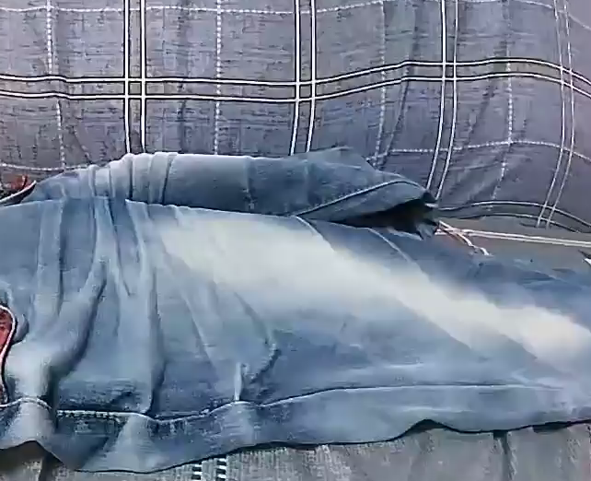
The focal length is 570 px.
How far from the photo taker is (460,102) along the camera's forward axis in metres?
0.552

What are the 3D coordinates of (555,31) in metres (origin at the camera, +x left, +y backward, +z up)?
(-0.307, -0.566, 0.242)

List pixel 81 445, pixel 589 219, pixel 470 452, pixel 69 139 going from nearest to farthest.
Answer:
pixel 81 445 → pixel 470 452 → pixel 69 139 → pixel 589 219

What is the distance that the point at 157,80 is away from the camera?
48.6cm

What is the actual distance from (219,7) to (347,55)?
125 millimetres

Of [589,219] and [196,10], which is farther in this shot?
[589,219]

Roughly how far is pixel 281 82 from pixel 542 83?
29.4cm

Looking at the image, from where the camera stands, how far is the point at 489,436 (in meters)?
0.282

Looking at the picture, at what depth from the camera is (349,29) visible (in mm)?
519

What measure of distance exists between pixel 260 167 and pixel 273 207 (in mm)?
30

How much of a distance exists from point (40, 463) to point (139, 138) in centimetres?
34.2

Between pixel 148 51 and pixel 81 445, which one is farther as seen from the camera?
pixel 148 51

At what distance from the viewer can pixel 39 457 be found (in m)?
0.212

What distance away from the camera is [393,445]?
0.268 metres

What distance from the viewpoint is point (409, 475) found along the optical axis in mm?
252

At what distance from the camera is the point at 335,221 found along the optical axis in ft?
1.297

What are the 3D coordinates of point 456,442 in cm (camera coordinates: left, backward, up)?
(-8.8, -27.4, -9.9)

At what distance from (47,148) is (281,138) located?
215 mm

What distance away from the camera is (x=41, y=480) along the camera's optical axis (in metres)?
0.203

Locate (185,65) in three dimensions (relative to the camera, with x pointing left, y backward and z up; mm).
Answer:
(91, -489, 160)

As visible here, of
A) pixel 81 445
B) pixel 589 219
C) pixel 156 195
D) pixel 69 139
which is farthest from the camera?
pixel 589 219

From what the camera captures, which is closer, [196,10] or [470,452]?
[470,452]

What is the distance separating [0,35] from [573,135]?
596 millimetres
